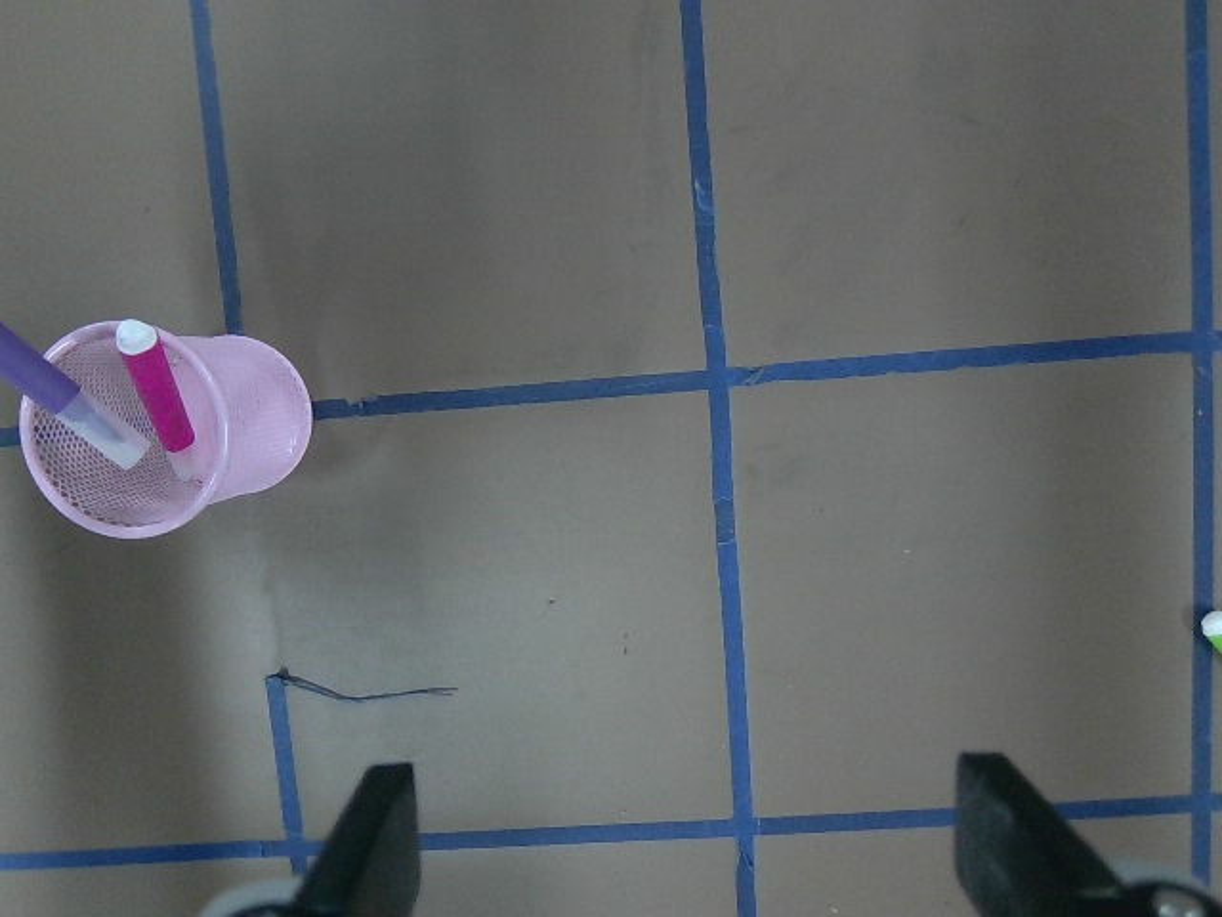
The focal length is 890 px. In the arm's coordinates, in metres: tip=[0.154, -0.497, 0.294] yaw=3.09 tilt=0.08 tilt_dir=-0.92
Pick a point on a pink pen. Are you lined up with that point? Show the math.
Pink pen: at (138, 342)
Spot straight below the gripper: (671, 541)
Error right in the picture ≈ -0.208 m
Error up in the picture ≈ 0.098 m
Picture right, in the arm's axes = (cos(yaw), sin(yaw)) = (cos(3.09), sin(3.09)) = (-0.999, 0.052)
Picture up, in the arm's axes = (-sin(yaw), cos(yaw)) = (-0.052, -0.999)
Move = error right * picture right + error up * picture up = -0.208 * (-0.999, 0.052) + 0.098 * (-0.052, -0.999) = (0.203, -0.109) m
New position = tip + move = (0.154, -0.497) + (0.203, -0.109) = (0.357, -0.606) m
Length of the move = sqrt(0.203^2 + (-0.109)^2) = 0.230 m
Lined up (within 0.02 m)? 0.230 >= 0.02, so no
